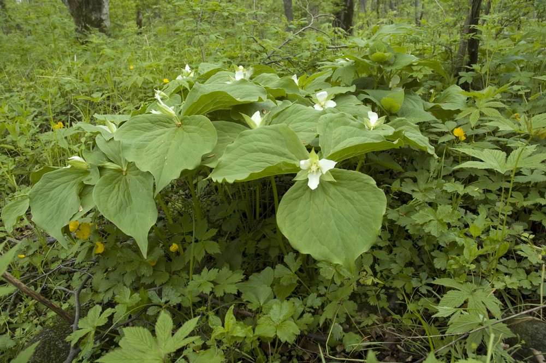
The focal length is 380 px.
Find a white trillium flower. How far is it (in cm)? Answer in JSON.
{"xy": [316, 169], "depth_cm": 45.6}
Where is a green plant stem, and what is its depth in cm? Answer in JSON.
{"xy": [276, 210], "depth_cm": 63.5}
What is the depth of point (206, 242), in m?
0.58
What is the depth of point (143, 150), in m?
0.50
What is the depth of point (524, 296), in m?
0.53
